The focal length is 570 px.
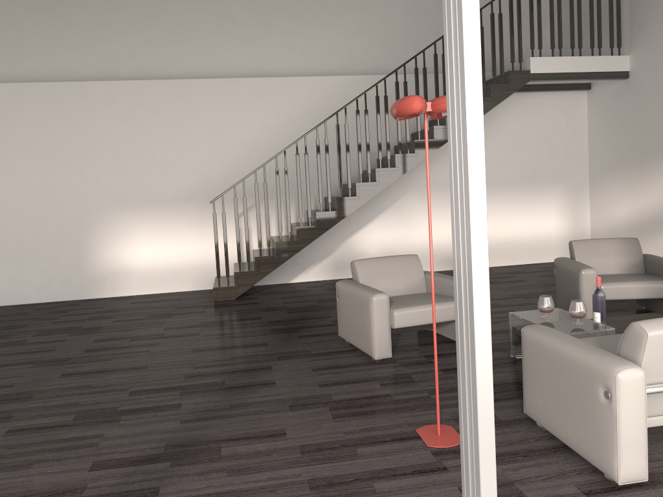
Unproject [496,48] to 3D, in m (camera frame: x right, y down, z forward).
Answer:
(2.84, -3.06, 9.85)

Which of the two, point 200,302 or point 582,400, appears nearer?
point 582,400

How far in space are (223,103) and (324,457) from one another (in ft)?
20.4

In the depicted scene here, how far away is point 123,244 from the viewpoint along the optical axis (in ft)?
26.4

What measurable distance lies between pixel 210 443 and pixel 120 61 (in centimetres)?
731

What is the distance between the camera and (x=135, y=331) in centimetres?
589

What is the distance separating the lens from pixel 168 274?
8178 millimetres

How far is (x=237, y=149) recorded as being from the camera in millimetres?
8241

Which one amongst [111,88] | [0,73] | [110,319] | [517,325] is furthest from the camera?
[0,73]

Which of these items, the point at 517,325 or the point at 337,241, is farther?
the point at 337,241

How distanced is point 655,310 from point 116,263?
663 cm

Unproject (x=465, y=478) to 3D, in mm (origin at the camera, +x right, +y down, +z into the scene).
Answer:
(450, 845, 1921)

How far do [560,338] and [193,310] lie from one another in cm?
486

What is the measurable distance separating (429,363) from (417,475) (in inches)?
66.9

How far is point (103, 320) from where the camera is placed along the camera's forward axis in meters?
6.52

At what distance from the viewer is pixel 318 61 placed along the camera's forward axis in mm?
9359

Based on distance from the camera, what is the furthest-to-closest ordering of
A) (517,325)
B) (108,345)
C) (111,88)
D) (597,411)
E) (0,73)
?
(0,73)
(111,88)
(108,345)
(517,325)
(597,411)

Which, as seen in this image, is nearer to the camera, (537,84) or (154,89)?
(154,89)

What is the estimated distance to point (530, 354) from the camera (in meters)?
3.09

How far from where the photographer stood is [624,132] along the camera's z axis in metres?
8.28

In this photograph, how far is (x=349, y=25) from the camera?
371 inches

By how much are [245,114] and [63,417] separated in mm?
5401

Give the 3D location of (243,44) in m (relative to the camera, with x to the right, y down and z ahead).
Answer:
(-1.41, -2.90, 9.15)
